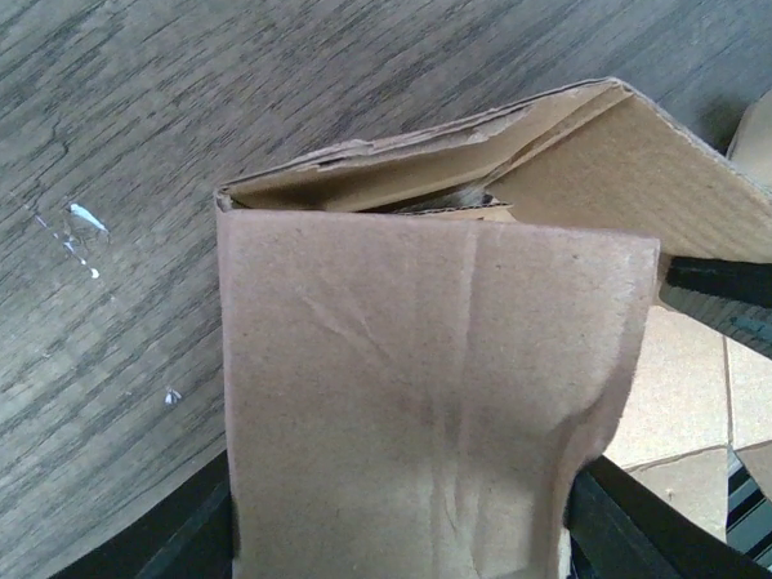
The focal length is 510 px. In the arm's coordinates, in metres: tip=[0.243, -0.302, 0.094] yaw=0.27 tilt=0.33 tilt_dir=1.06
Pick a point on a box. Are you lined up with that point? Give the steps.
Box: pixel (429, 365)
Spot straight below the gripper: (407, 458)
Offset right in the image: about -0.002 m
Offset up in the image: about 0.026 m
Image right, in the arm's axes = (cos(yaw), sin(yaw)) = (cos(0.27), sin(0.27)) = (0.964, 0.267)
Image up, in the arm's axes = (-sin(yaw), cos(yaw)) = (-0.267, 0.964)
Move = offset right * image right + offset up * image up = -0.002 * (0.964, 0.267) + 0.026 * (-0.267, 0.964) = (-0.009, 0.025) m
Target = tip + move = (0.243, -0.302) + (-0.009, 0.025) = (0.234, -0.277) m
Length of the move = sqrt((-0.009)^2 + 0.025^2) = 0.027 m
Lined up (within 0.02 m)? 0.027 >= 0.02, so no
